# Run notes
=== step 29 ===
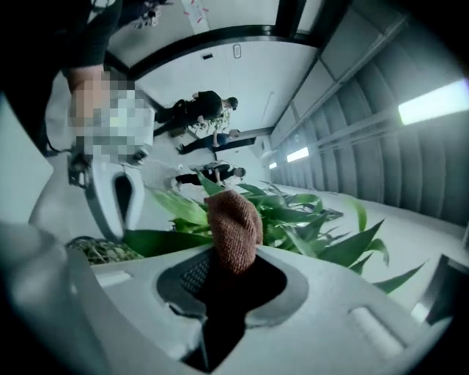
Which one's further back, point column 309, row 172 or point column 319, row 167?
Of point column 309, row 172 and point column 319, row 167, the one sitting further away is point column 309, row 172.
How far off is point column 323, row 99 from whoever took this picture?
The camera is separated from point column 323, row 99 by 1.30 m.
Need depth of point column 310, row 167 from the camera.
In this image, the depth of point column 310, row 167 is roughly 2.66 m.
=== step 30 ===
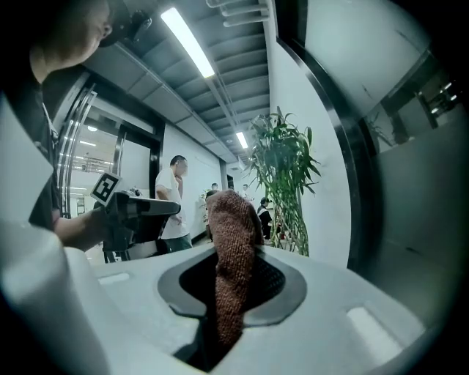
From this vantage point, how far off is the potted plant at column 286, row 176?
Looking through the camera, the potted plant at column 286, row 176 is about 0.75 m away.
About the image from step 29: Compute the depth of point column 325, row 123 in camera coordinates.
Point column 325, row 123 lies at roughly 1.71 m from the camera.
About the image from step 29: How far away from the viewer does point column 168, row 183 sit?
The camera's distance to point column 168, row 183 comes out to 2.19 m.
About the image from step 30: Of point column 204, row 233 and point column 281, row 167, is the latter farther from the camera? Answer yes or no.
no
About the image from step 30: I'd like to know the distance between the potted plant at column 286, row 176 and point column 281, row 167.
A straight line from the potted plant at column 286, row 176 to point column 281, row 167 would be 0.08 m long.
